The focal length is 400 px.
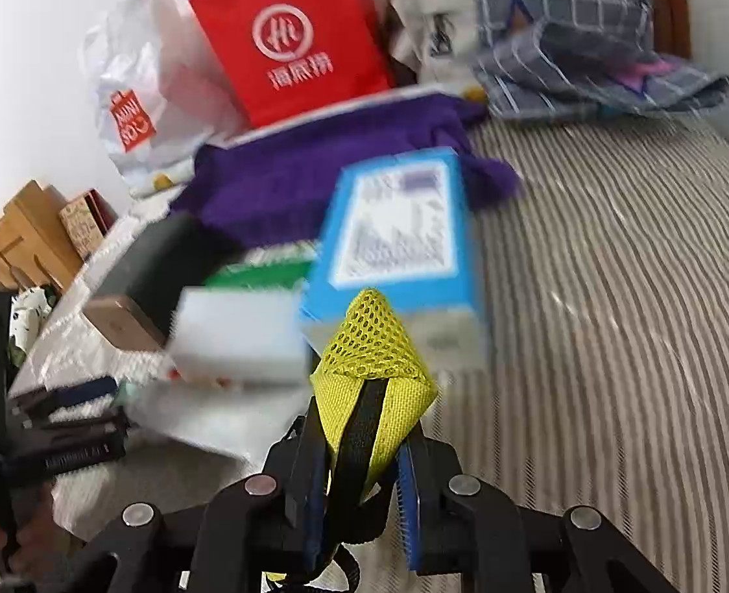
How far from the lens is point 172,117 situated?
51.8 centimetres

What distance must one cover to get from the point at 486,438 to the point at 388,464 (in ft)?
0.36

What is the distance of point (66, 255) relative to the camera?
0.88 metres

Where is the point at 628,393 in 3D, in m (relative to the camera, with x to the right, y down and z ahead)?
(0.138, 0.050, 0.171)

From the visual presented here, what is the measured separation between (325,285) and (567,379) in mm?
140

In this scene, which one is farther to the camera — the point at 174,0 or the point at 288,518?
the point at 174,0

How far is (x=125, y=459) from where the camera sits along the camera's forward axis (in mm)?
243

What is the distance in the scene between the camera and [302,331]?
20.0 centimetres

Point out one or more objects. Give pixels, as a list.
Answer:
- yellow mesh pouch (371, 370)

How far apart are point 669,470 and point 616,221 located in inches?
7.44

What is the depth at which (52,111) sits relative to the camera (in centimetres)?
65.6

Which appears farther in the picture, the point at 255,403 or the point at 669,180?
the point at 669,180

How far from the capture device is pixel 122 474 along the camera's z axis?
23.3 cm

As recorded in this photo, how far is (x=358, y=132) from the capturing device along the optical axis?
46.4 cm

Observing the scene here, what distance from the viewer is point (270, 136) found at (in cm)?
49.9

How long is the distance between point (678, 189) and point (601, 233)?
111 millimetres

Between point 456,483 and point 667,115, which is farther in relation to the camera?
point 667,115

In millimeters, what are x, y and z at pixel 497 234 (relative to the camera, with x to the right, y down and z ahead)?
(99, -46, 283)
